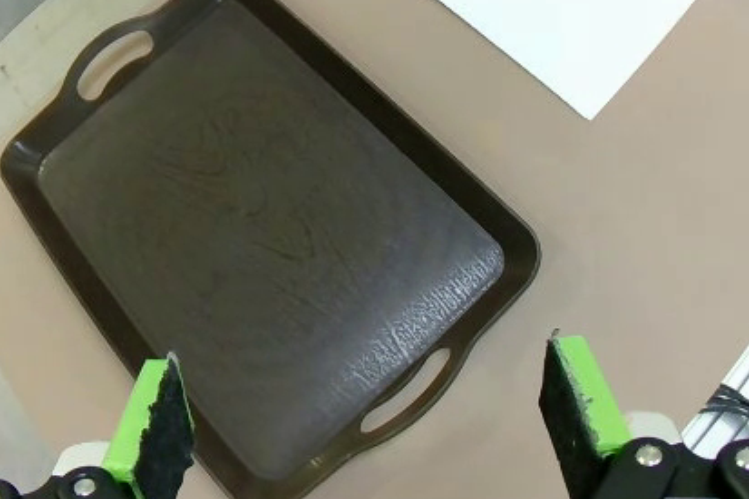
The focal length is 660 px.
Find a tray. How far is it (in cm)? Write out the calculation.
Location: (245, 213)
Endpoints: (127, 367), (382, 94)
Span in pixels = sqrt((382 - 127)^2 + (367 - 94)^2) = 374 px
Physical span: about 29.2 cm
Depth = focal length * physical span / span in pixels = 660 * 29.2 / 374 = 51.5 cm
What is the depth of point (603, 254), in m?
0.471
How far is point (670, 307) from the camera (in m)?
0.448
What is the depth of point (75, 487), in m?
0.087
